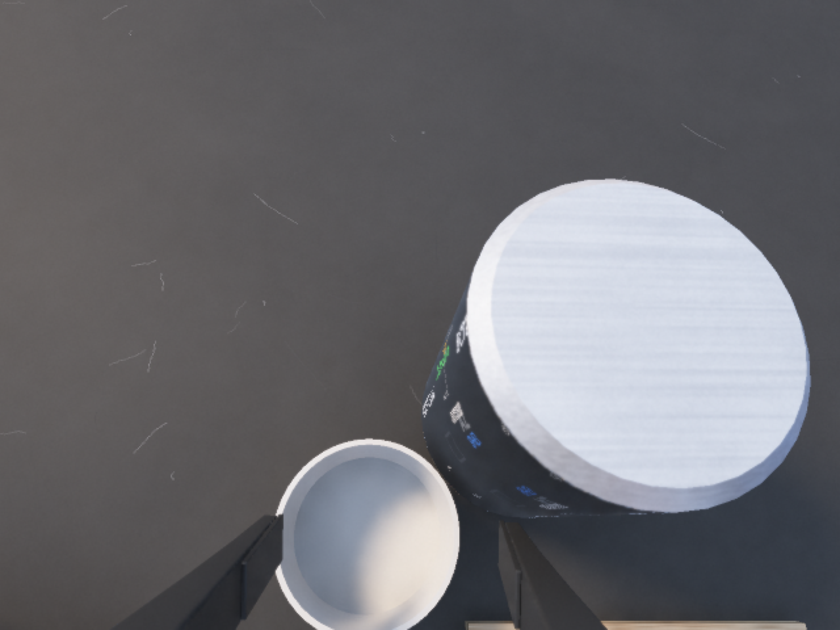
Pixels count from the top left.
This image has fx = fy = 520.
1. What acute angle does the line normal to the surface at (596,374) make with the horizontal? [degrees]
90°
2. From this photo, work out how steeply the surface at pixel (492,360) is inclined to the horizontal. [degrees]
44°
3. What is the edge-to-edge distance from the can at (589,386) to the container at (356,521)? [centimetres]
0.5 cm
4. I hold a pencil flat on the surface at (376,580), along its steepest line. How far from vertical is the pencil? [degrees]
90°
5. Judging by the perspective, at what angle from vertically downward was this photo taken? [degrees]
22°
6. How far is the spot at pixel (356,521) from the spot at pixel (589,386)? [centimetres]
11.8 cm
